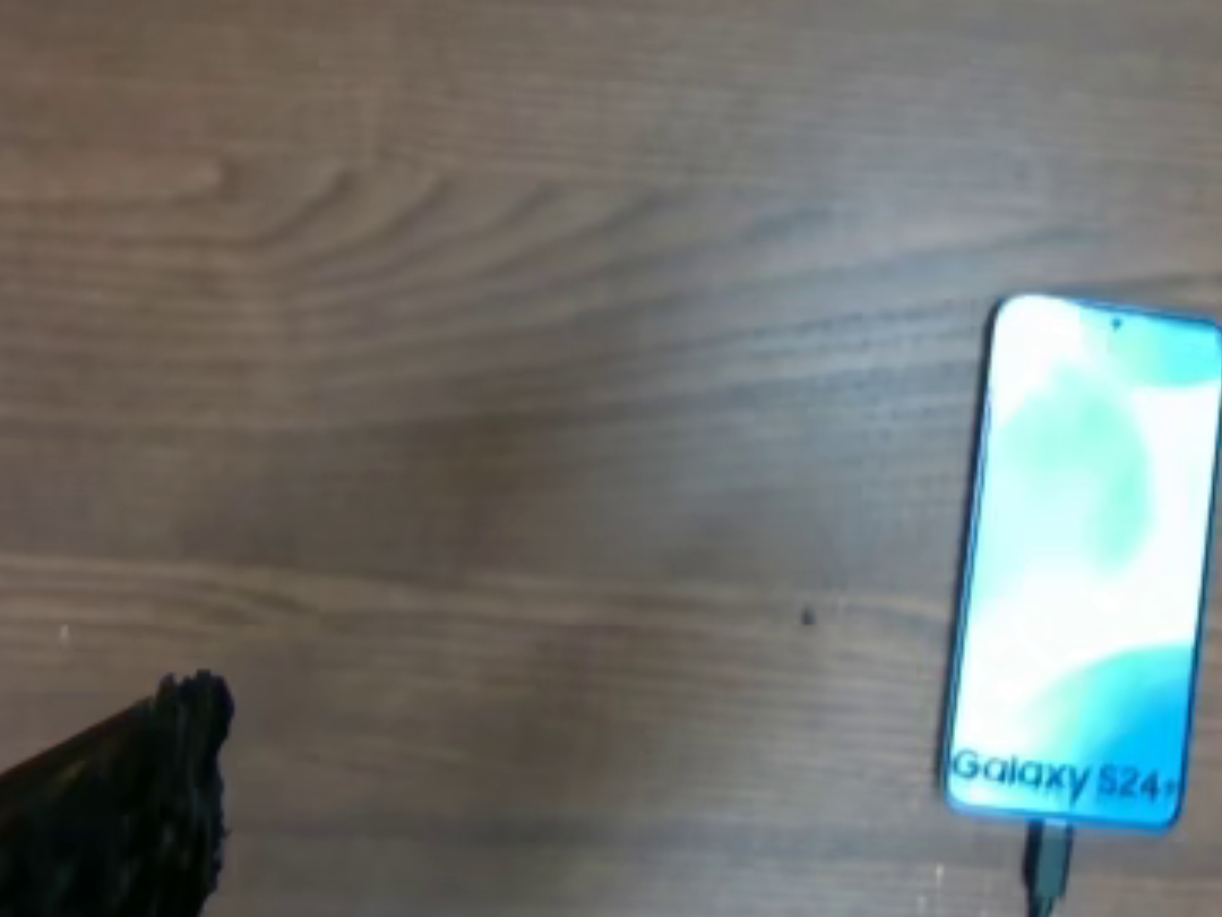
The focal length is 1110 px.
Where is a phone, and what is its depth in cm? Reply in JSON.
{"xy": [1081, 609], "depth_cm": 33.6}
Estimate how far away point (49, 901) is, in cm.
7.4
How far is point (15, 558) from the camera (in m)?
0.325
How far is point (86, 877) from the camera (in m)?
0.078
